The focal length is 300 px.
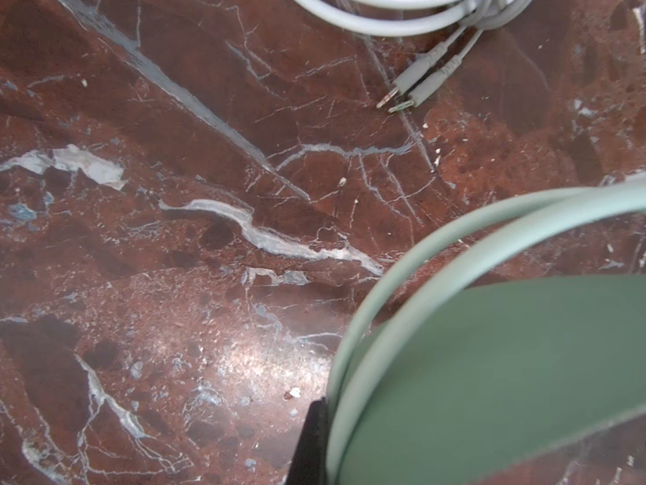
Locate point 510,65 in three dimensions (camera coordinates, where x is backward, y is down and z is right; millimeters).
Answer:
(-179, -100, 114)

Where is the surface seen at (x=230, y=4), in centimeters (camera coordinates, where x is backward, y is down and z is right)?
(-15.5, -11.2, -4.6)

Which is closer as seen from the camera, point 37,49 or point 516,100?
point 37,49

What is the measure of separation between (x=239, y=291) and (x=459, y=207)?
140 mm

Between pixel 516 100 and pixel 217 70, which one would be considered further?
pixel 516 100

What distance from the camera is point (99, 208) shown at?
155 millimetres

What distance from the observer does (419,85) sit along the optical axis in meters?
0.168

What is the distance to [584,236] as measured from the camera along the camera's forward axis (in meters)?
0.199

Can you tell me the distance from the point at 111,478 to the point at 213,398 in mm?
67

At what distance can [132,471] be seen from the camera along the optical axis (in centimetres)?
16.9

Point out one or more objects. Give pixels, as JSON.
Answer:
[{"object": "mint bands", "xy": [557, 376]}]

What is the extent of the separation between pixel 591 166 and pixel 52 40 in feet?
1.022

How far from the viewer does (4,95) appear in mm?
145

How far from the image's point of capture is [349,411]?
0.069 meters

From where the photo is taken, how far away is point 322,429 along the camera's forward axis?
0.258 ft

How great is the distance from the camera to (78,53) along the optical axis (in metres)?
0.148

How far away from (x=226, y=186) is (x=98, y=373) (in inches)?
4.51
